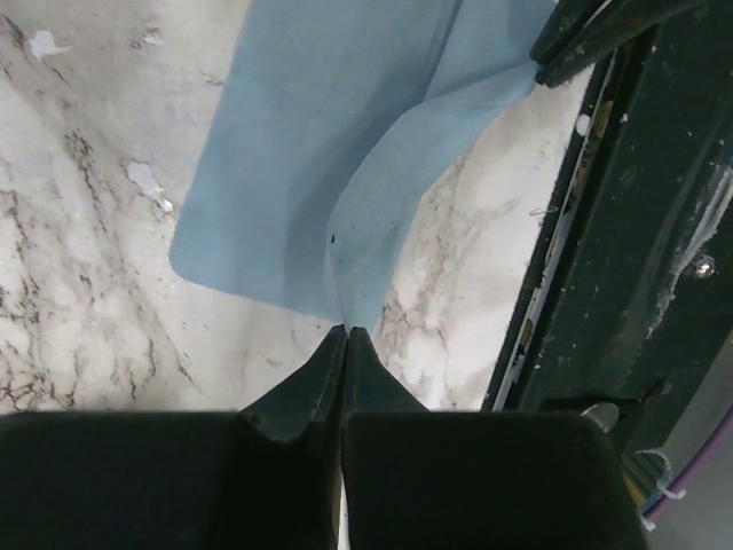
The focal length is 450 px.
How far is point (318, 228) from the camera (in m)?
0.165
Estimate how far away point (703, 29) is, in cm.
16.8
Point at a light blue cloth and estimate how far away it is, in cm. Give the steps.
Pixel: (352, 102)
Endpoints: (223, 91), (448, 166)
Size in the image = √((448 − 223)² + (166 − 91)²) = 237 px
Real size ≈ 7.3 cm
Distance from the camera = focal length × real size ÷ size in the image = 450 × 7.3 ÷ 237 = 13.9 cm
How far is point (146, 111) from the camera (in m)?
0.134
